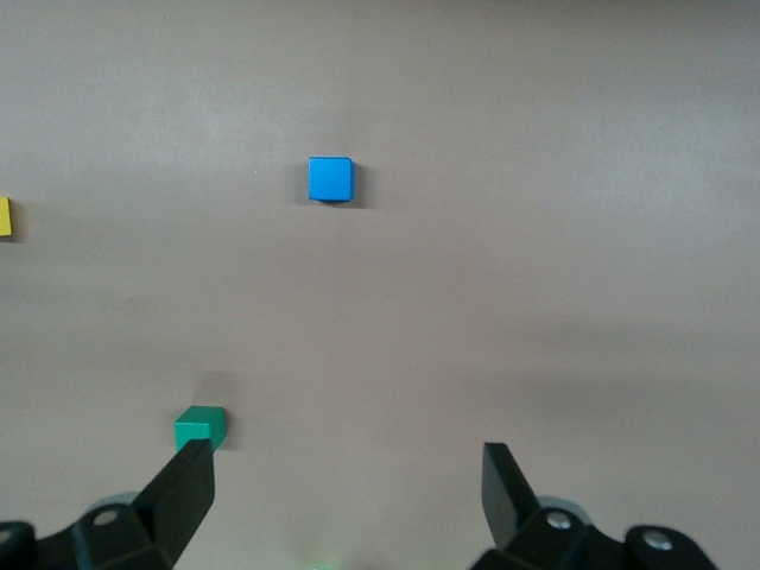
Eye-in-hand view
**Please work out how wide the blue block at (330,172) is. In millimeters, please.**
51 mm

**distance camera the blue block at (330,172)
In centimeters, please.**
53.3 cm

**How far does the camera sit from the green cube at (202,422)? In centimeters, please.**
61.1 cm

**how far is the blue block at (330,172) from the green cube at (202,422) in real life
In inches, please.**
14.6 in

